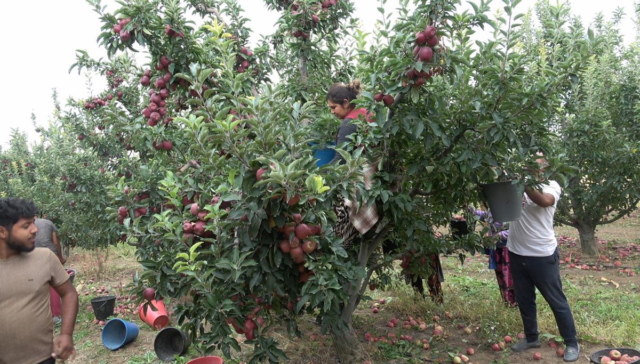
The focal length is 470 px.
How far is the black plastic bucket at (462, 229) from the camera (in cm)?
451.2
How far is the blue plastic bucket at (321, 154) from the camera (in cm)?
346.1
